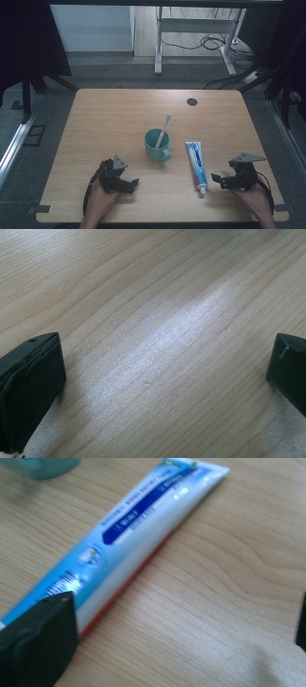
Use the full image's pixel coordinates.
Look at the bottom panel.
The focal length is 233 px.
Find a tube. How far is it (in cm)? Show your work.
Pixel: (136, 528)
Opposite edges: (93, 528), (138, 573)
Size in the image = sqrt((138 - 93)**2 + (573 - 528)**2) = 64 px
Physical size ~ 3.9 cm
Depth = focal length * physical size / size in the image = 233 * 3.9 / 64 = 14.2 cm
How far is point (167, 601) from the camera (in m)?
0.15
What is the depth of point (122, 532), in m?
0.14
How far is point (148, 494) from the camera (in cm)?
15.9
